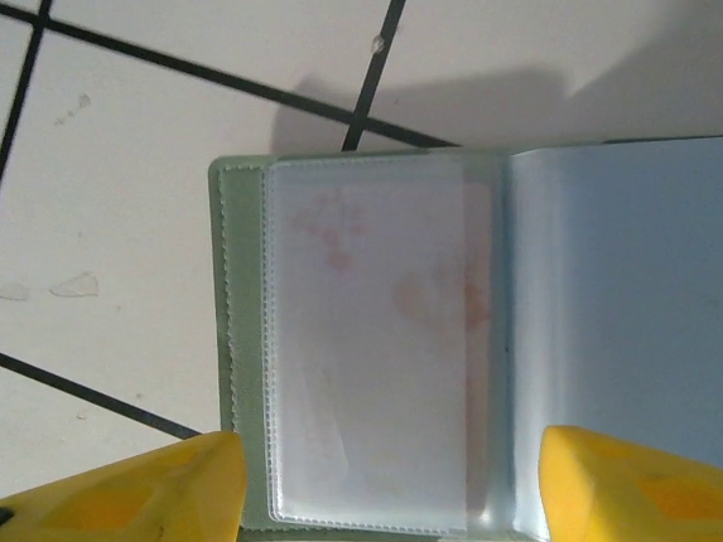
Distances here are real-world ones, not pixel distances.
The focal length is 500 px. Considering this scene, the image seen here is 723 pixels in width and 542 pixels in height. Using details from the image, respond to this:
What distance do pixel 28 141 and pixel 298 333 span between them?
10.1 cm

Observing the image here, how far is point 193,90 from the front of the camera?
0.142 m

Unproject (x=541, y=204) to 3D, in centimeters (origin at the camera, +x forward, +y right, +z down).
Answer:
(12.0, 4.4, -1.6)

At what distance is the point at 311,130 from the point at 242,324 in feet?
0.183

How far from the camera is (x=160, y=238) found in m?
0.145

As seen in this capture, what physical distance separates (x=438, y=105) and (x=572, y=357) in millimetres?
73

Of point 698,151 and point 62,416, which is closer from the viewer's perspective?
point 698,151

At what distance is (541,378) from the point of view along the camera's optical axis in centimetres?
12.1

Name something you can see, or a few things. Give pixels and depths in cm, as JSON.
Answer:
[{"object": "card holder", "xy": [240, 343], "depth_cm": 13.3}, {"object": "pale credit card", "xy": [379, 343], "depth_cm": 12.7}]

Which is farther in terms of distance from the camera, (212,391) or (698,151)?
(212,391)

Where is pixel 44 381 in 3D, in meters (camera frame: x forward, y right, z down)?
(0.152, -0.095, 0.033)

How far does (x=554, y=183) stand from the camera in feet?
0.390

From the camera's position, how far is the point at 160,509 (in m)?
0.064

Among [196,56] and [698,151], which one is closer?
[698,151]

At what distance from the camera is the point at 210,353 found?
0.471ft

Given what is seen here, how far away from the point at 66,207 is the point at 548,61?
0.142 meters

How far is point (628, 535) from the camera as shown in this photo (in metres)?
0.059

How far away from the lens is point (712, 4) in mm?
122
